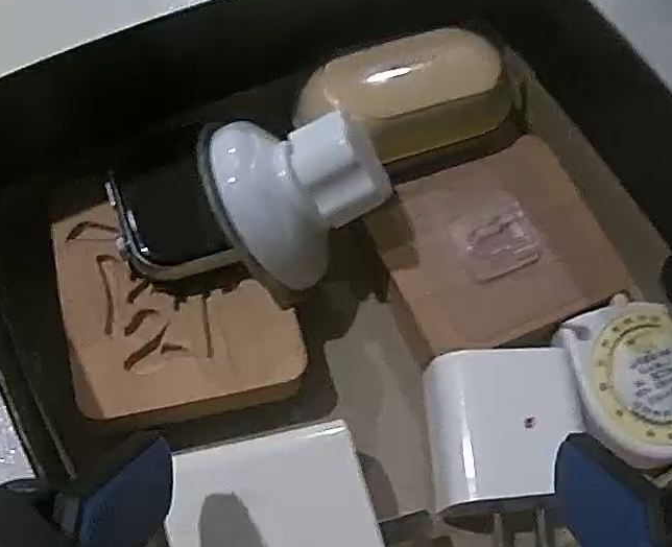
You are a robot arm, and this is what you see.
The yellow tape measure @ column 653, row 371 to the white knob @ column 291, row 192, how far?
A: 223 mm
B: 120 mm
B

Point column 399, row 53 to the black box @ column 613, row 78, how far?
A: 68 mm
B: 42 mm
A

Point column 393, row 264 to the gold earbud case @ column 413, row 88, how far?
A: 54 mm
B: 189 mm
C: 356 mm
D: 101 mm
A

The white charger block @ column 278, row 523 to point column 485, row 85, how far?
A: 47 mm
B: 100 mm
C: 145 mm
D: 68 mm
C

